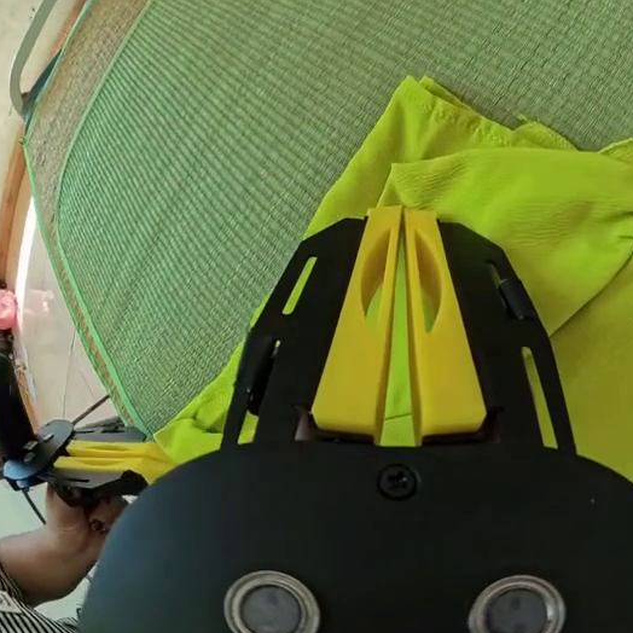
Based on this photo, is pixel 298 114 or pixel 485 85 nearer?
pixel 485 85

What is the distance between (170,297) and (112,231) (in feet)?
0.408

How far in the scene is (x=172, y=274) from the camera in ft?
0.945

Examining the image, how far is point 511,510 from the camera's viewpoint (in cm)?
4.5

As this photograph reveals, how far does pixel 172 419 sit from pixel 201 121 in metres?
0.260

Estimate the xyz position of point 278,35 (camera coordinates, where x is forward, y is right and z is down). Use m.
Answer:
(0.207, -0.043, -0.211)

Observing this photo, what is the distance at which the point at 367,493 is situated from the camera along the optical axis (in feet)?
0.173

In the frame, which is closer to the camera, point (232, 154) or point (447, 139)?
point (447, 139)

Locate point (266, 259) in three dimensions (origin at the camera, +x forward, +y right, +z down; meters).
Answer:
(0.233, -0.035, -0.038)

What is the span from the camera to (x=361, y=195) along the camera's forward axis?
0.179 meters

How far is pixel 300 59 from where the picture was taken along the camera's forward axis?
7.87 inches

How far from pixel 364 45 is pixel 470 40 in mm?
72

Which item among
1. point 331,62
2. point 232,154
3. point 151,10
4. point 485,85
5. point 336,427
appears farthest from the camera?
point 151,10

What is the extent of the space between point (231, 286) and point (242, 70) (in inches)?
6.77

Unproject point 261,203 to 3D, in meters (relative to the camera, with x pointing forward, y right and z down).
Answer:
(0.231, -0.041, -0.076)

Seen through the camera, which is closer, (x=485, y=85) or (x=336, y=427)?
(x=336, y=427)

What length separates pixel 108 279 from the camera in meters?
0.347

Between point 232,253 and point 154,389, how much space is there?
0.545 ft

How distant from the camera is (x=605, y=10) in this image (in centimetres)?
9.0

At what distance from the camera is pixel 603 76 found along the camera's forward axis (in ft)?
0.347

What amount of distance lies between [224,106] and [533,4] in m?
0.243

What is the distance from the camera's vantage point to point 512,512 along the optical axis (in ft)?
0.148

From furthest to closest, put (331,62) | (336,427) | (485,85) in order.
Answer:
1. (331,62)
2. (485,85)
3. (336,427)
